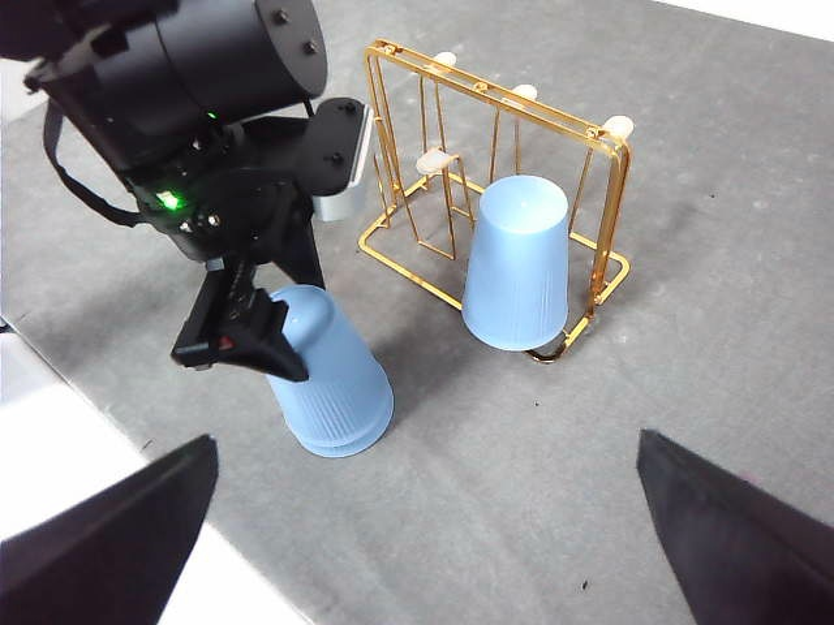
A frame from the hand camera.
Operator: What's the camera depth reading for the cup located at (516, 274) (centimeters)?
Robot: 37.7 cm
Operator: Does the hand's line of travel pass the cup located at (516, 274) at a distance of 3 cm or less?
Robot: no
